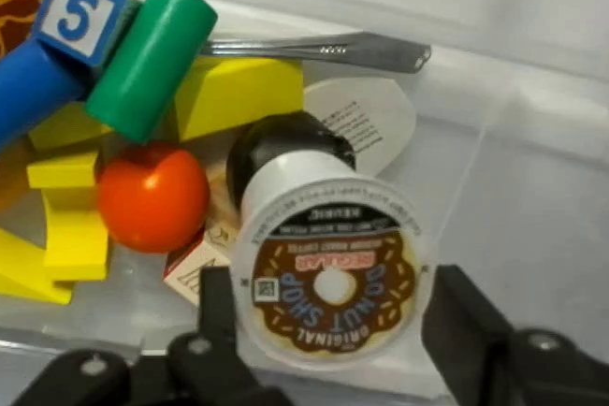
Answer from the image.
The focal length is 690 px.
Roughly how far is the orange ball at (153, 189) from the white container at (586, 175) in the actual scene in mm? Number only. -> 214
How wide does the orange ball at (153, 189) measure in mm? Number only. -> 49
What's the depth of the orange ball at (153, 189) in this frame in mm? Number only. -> 294
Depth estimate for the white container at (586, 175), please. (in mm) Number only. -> 338
